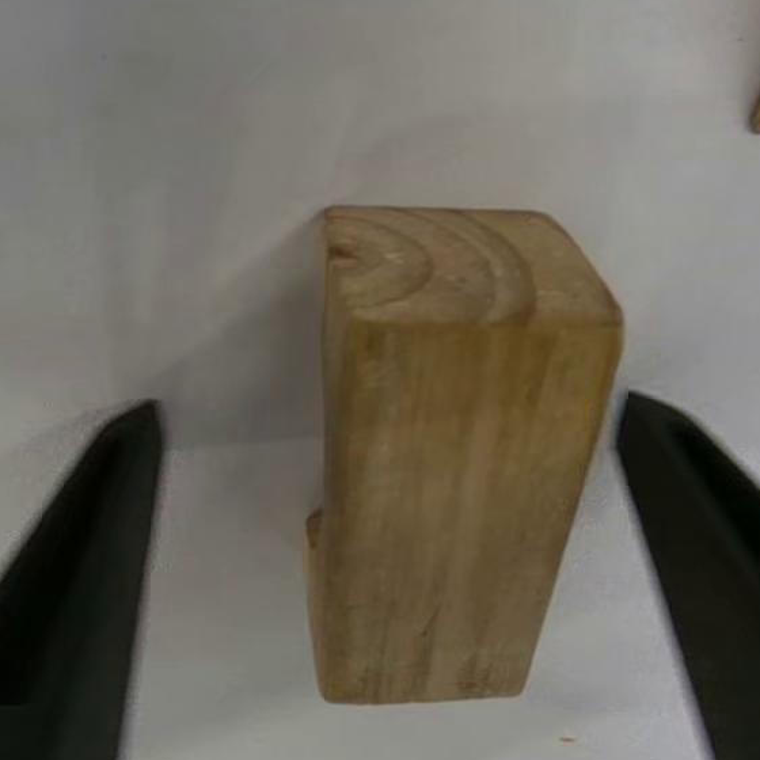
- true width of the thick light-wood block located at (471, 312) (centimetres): 2.9
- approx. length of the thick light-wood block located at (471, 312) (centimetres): 6.4
